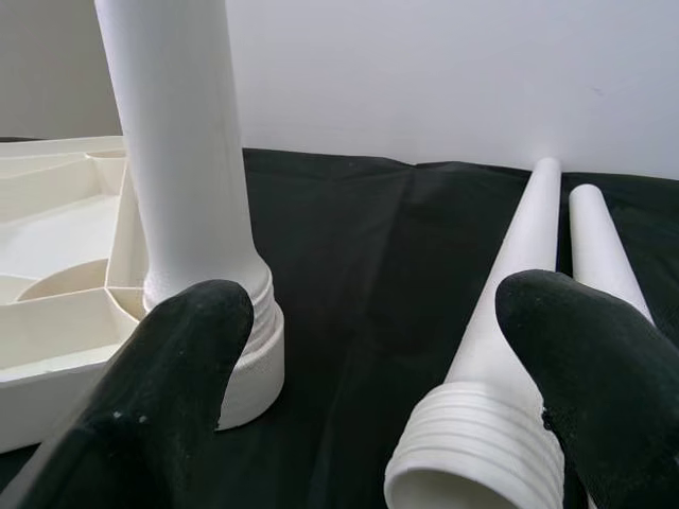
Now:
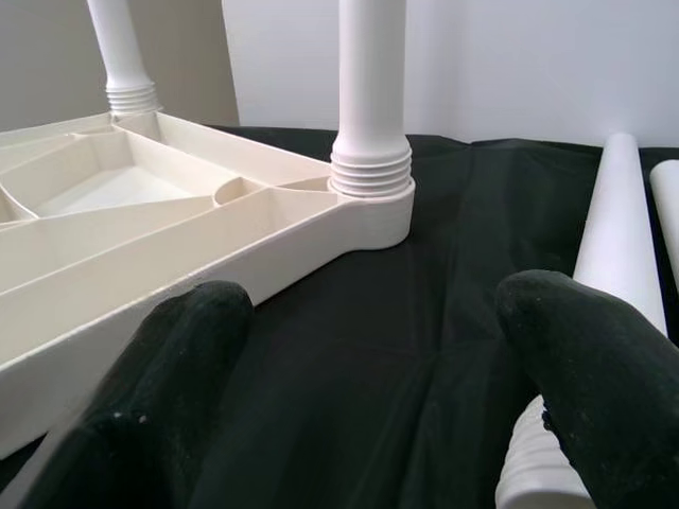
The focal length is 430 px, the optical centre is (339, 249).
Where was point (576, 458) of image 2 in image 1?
on the gripper
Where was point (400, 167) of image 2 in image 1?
moved
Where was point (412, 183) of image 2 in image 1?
moved
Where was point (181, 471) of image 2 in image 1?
on the gripper
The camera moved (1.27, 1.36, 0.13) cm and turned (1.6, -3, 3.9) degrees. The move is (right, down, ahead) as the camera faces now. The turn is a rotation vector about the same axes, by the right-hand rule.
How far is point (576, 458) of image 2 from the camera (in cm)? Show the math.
In image 1: it moves with the camera, so can't triangulate
Estimated depth: about 7.3 cm
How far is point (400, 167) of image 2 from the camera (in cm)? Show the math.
In image 1: it moved, so can't triangulate
Estimated depth: about 25.0 cm
